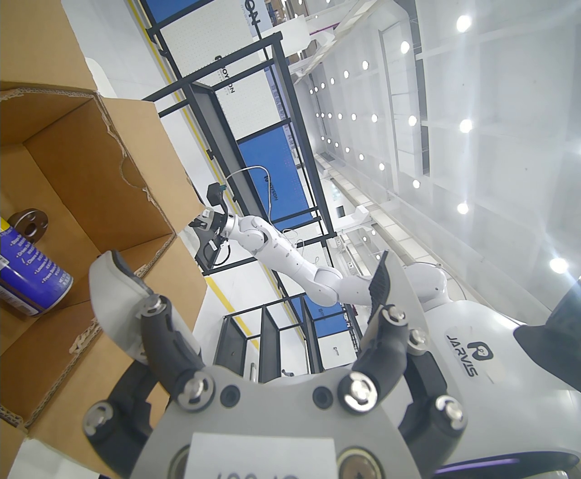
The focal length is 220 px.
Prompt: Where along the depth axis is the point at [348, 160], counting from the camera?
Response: 6950 mm

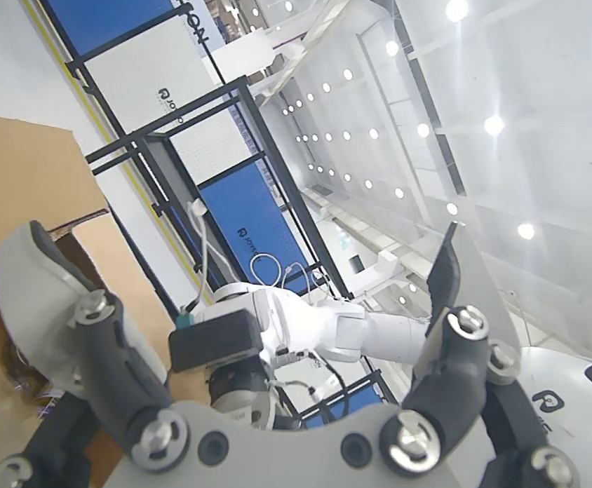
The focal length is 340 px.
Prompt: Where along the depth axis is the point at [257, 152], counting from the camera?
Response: 3170 mm

